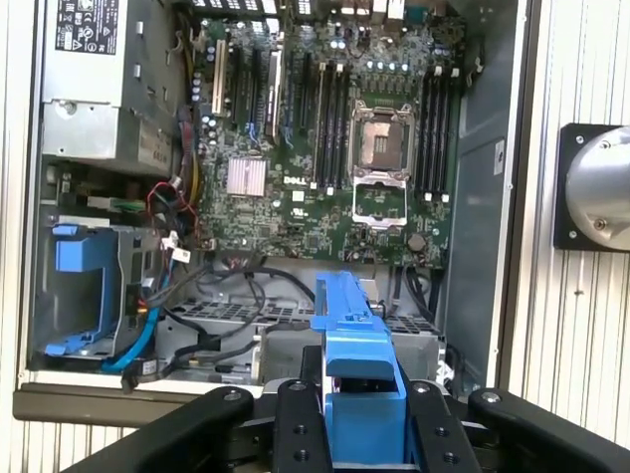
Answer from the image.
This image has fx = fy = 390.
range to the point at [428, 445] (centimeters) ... 8
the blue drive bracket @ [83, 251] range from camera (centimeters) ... 34
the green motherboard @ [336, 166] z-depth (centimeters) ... 47
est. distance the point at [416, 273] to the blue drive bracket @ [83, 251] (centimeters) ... 36
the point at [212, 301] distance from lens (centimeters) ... 48
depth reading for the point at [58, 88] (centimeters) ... 32
